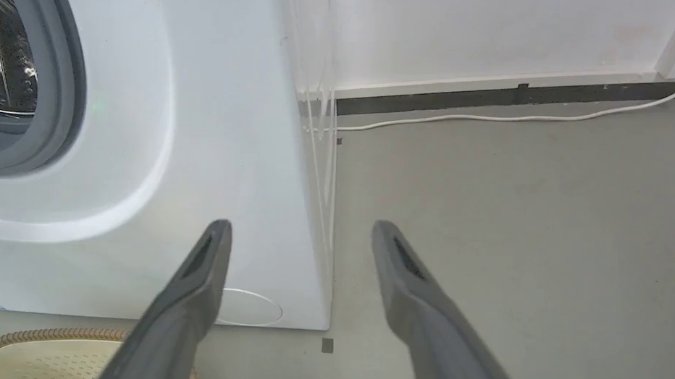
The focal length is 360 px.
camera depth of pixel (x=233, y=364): 46.7 cm.
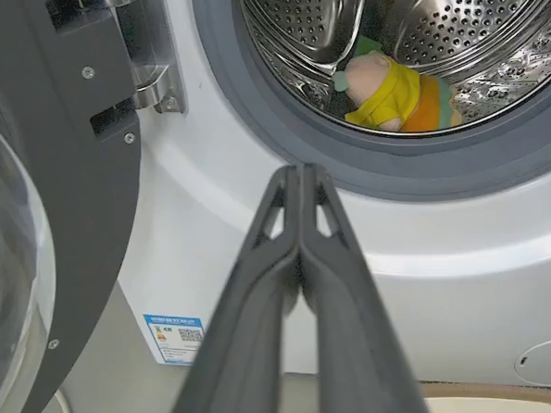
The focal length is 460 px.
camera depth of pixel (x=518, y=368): 52.4 cm.
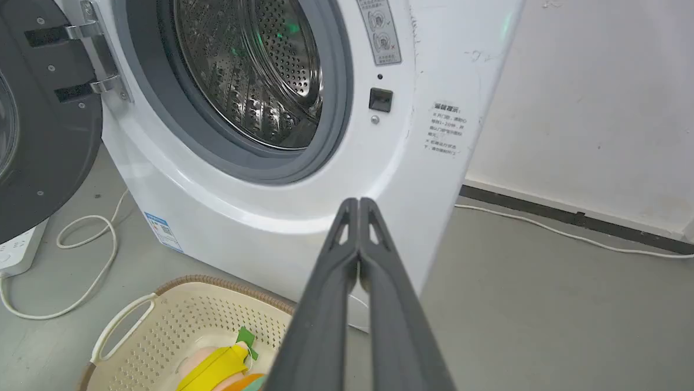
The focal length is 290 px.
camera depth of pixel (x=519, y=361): 54.2 cm.
